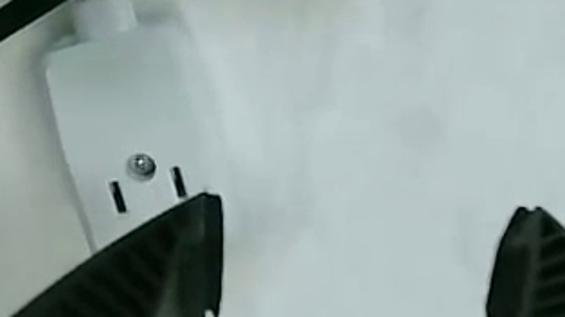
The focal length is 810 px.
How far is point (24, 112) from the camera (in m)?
0.169
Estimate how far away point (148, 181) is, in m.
0.156
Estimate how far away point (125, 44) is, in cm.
15.1
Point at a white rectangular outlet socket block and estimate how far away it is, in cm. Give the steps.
Position in the image: (117, 85)
Edge pixels: (63, 151), (197, 117)
Size in pixels = sqrt((197 - 63)^2 + (151 - 117)^2) = 138 px
Real size: about 2.6 cm
Depth = focal length * real size / size in pixels = 810 * 2.6 / 138 = 15.3 cm
